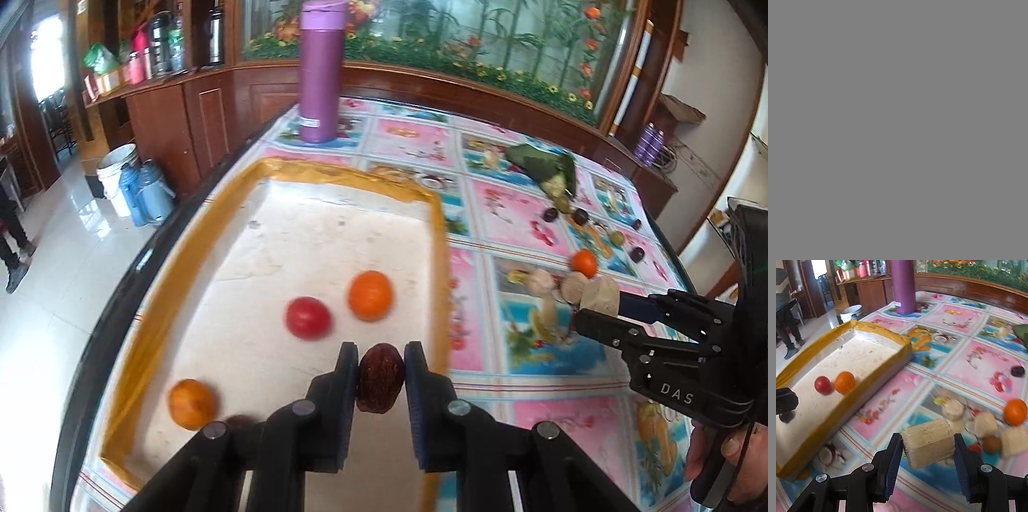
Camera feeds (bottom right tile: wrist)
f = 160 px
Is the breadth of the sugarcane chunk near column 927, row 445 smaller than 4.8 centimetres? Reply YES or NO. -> YES
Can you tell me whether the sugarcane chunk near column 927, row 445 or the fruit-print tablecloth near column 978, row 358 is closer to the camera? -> sugarcane chunk
